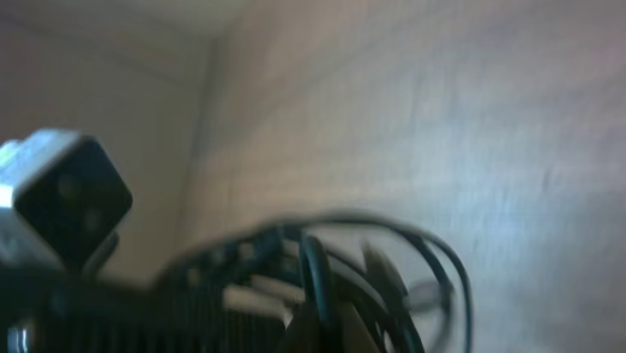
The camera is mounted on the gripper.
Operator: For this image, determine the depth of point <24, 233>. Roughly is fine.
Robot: Roughly 0.13 meters from the viewpoint.
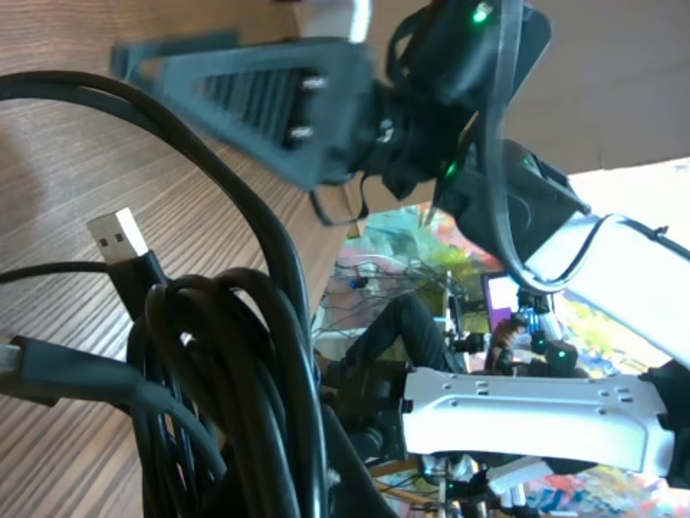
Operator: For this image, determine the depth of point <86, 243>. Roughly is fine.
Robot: Roughly 0.31 meters from the viewpoint.
